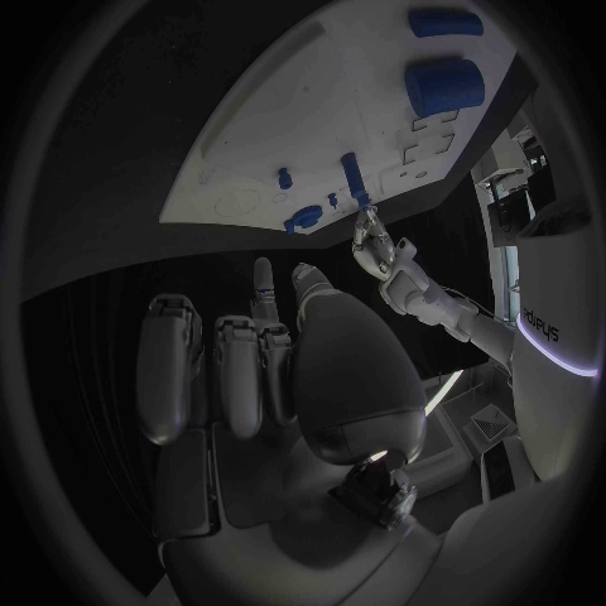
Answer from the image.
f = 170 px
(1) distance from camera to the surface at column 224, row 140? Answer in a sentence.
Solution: I'd say 9.0 cm.
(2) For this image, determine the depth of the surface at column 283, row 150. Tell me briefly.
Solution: About 12.3 cm.
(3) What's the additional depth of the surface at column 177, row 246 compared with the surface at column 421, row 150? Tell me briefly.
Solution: Approximately 9.9 cm.
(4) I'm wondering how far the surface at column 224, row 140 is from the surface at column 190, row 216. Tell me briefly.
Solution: 12.2 cm
